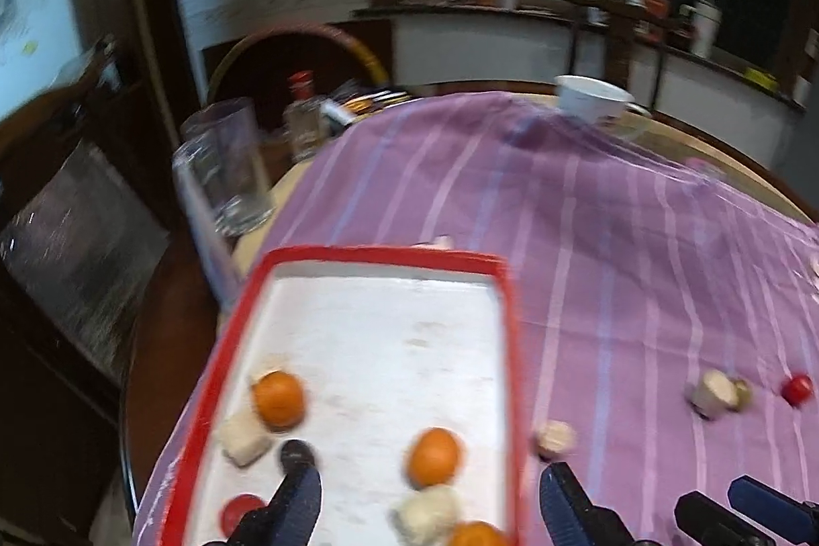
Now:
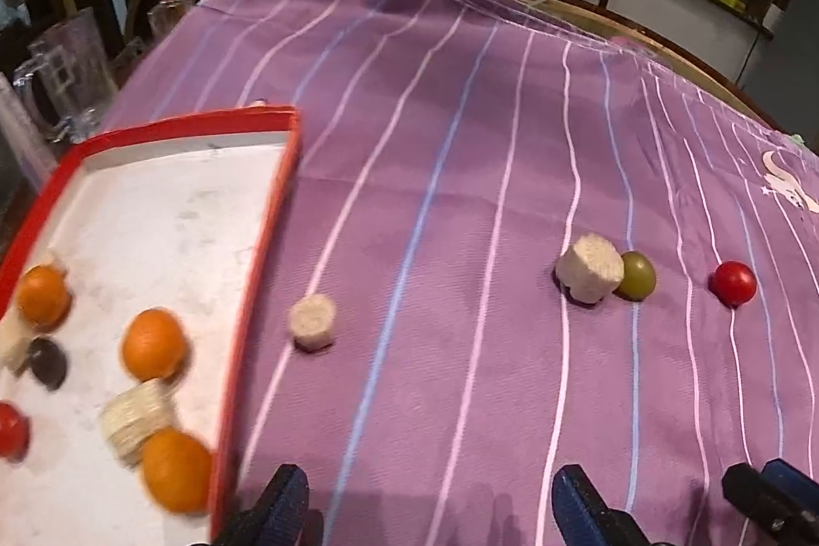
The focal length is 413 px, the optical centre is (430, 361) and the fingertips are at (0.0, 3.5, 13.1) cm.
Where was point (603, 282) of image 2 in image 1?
[723, 403]
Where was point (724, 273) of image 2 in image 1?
[791, 383]
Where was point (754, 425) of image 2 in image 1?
[813, 493]
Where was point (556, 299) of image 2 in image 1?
[690, 416]
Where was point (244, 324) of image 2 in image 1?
[510, 444]
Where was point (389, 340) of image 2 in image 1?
[602, 453]
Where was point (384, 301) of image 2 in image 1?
[590, 425]
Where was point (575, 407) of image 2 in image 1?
[711, 489]
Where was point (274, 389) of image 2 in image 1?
[536, 492]
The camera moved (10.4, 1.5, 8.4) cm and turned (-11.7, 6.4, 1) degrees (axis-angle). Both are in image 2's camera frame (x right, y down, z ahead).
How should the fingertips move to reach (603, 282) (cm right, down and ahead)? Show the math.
In image 1: (723, 403)
Lens distortion: too large to triangulate
Estimated depth ≈ 19.1 cm
Right of the camera ≈ 8.6 cm
Down from the camera ≈ -3.9 cm
From the fingertips = (right, down, depth) − fingertips = (8.6, -3.9, 19.1) − (0.0, 3.5, 13.1) = (8.6, -7.4, 6.0) cm
Between the fingers? no
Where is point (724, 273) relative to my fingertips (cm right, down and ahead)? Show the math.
In image 1: (791, 383)
Lens distortion: too large to triangulate
Estimated depth ≈ 21.7 cm
Right of the camera ≈ 19.3 cm
Down from the camera ≈ -5.8 cm
From the fingertips = (right, down, depth) − fingertips = (19.3, -5.8, 21.7) − (0.0, 3.5, 13.1) = (19.3, -9.3, 8.6) cm
Between the fingers? no
